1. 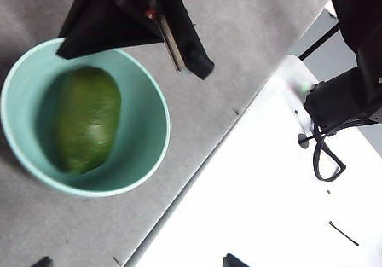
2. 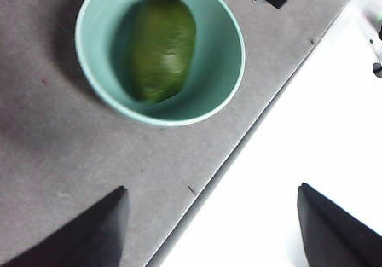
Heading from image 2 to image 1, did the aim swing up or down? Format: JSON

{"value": "up"}

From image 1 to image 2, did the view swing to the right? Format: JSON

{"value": "no"}

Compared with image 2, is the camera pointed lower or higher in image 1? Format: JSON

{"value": "higher"}

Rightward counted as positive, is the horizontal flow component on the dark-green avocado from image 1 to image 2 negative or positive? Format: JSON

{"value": "positive"}

